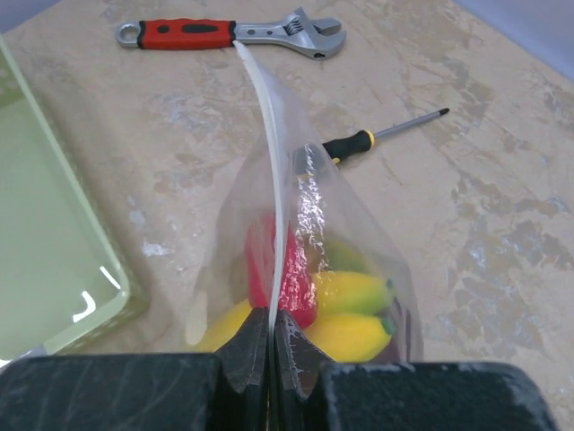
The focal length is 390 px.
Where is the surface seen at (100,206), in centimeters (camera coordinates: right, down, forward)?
(-17.7, -0.9, 36.5)

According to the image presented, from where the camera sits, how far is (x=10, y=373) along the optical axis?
32mm

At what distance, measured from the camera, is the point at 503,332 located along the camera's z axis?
0.336m

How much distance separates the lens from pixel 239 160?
38.9 centimetres

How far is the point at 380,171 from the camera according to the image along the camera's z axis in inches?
15.32

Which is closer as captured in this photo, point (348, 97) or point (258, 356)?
point (258, 356)

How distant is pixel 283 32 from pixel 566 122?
31.9cm

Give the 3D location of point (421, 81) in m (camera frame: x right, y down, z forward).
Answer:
(0.148, -0.148, 0.432)

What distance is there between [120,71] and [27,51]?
114 mm

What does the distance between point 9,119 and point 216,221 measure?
0.248 m

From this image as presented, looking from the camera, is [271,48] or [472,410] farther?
[271,48]

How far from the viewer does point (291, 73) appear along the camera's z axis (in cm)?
43.0

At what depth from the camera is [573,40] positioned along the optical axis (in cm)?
43.1

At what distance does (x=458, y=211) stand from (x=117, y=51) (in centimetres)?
40.4

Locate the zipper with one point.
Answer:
(277,182)

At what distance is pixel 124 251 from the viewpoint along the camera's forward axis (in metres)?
0.350

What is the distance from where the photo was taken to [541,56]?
0.456 m

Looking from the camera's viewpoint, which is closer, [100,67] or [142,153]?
[142,153]
